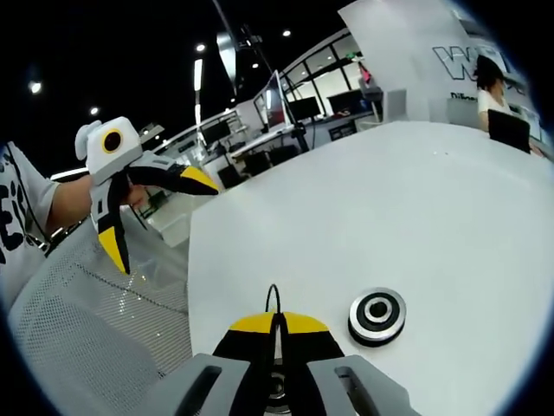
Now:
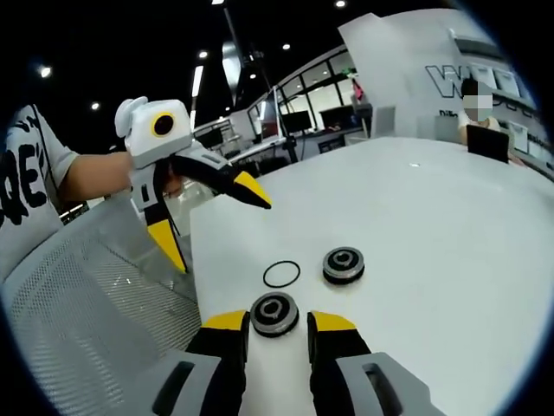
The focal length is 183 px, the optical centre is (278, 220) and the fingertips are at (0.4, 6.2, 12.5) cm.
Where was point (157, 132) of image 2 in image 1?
[107, 149]
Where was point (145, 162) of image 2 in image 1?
[103, 178]
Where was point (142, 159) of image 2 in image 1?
[99, 176]
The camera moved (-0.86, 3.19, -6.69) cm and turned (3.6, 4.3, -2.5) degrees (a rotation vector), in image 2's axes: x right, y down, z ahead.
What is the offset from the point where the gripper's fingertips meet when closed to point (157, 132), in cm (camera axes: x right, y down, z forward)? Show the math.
Same point in image 1: (107, 149)
Lens distortion: too large to triangulate
Depth by eye ≈ 13.8 cm
Right of the camera ≈ -12.2 cm
Down from the camera ≈ -8.8 cm
From the fingertips = (right, down, depth) - fingertips = (-12.2, -8.8, 13.8) - (0.4, 6.2, 12.5) = (-12.6, -15.0, 1.3) cm
Would the fingertips close on that exact spot? no
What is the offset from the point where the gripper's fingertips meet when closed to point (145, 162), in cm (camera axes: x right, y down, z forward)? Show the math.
Same point in image 1: (103, 178)
Lens distortion: too large to triangulate
Depth by eye ≈ 14.9 cm
Right of the camera ≈ -14.0 cm
Down from the camera ≈ -6.1 cm
From the fingertips = (right, down, depth) - fingertips = (-14.0, -6.1, 14.9) - (0.4, 6.2, 12.5) = (-14.4, -12.3, 2.4) cm
Would the fingertips close on that exact spot? no
